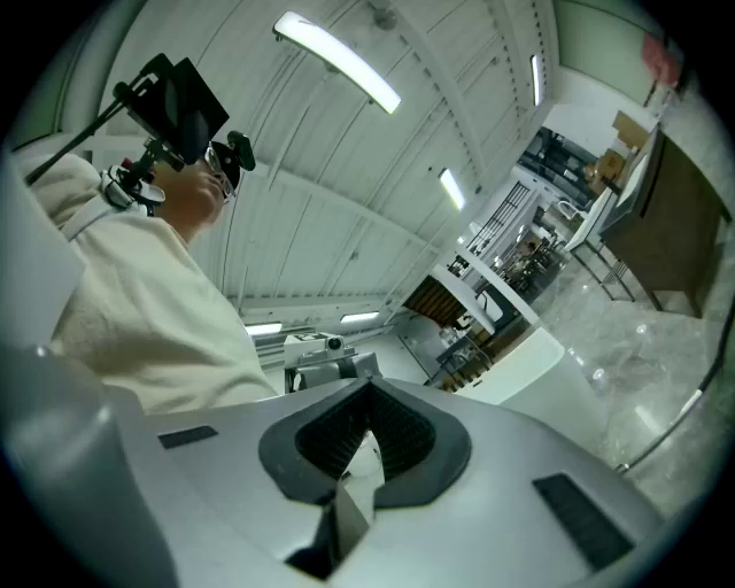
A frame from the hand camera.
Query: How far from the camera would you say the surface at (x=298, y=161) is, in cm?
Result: Estimated at 141.8 cm.
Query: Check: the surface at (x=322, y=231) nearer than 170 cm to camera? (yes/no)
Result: no
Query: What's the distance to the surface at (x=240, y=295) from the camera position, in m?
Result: Its depth is about 1.944 m.
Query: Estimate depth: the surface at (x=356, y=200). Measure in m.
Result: I'd say 2.235 m.
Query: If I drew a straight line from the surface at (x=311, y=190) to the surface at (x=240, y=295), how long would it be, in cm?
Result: 157.3 cm or so.
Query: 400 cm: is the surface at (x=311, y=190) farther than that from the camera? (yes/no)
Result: no
